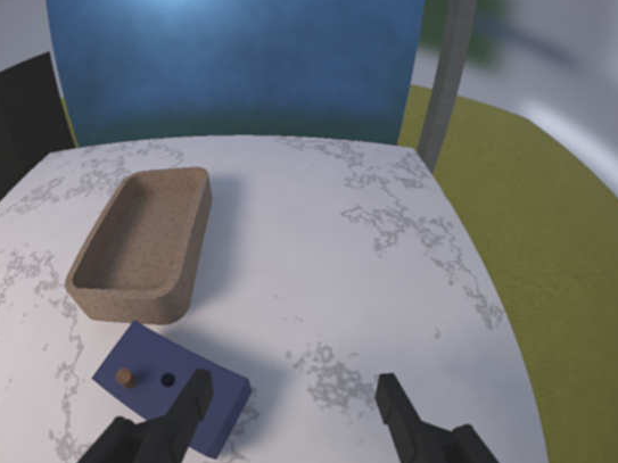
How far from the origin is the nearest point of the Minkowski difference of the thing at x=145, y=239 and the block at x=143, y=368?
~12 mm
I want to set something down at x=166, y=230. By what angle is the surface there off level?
~0 deg
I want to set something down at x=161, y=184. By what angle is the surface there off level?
~90 deg
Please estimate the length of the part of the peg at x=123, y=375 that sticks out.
~9 mm
